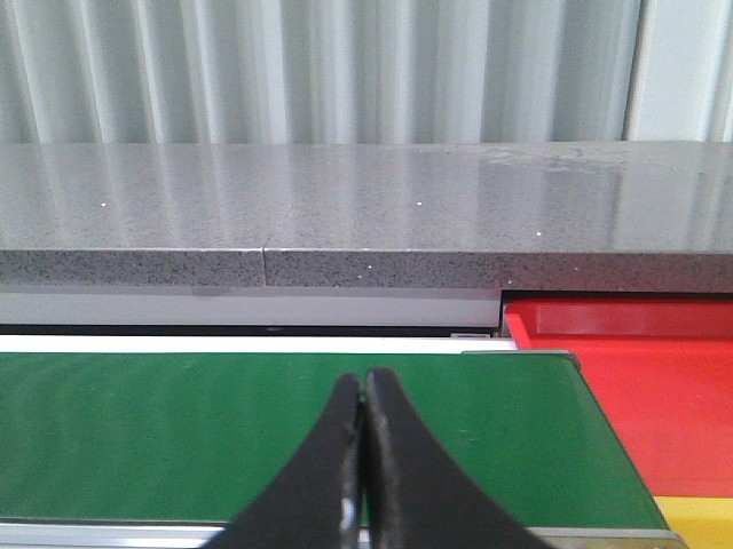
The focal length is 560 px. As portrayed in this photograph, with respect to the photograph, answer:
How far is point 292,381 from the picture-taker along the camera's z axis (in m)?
0.363

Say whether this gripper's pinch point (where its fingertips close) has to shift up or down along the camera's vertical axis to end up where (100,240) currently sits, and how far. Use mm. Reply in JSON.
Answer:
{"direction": "up", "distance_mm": 52}

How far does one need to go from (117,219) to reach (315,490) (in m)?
0.611

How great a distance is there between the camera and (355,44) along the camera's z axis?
3.113ft

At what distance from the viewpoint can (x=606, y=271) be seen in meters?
0.507

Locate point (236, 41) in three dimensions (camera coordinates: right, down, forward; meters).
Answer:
(-0.212, -0.368, 0.951)

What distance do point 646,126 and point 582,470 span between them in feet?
2.714

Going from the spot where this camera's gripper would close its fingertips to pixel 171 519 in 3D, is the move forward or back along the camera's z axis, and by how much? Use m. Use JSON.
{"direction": "forward", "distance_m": 0.143}

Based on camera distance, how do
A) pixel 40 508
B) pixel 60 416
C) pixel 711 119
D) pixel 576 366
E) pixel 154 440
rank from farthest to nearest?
pixel 711 119 > pixel 576 366 > pixel 60 416 > pixel 154 440 > pixel 40 508

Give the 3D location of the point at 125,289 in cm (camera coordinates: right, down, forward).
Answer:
(-23.4, 2.8, 55.9)

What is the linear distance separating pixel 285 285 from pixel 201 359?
6.30 inches

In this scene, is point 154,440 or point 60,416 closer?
point 154,440

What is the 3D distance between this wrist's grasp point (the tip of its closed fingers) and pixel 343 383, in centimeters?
1.5

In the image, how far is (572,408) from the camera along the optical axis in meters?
0.330

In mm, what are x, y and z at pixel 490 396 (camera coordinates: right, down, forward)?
(77, 82, 342)

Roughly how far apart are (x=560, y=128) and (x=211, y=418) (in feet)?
2.751

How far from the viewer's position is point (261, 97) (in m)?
0.969

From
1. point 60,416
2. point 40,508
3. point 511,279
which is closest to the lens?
point 40,508

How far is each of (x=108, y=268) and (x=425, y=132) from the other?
616 mm

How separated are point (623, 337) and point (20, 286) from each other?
23.14 inches

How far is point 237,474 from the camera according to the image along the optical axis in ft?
0.939

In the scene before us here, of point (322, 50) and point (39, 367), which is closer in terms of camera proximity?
point (39, 367)

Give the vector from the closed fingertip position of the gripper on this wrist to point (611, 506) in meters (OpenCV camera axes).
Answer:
(0.111, 0.081, 0.145)

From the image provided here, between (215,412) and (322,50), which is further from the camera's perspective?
(322,50)

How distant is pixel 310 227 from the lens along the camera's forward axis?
1.920ft

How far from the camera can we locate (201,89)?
97.0 centimetres

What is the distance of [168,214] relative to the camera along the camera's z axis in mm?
629
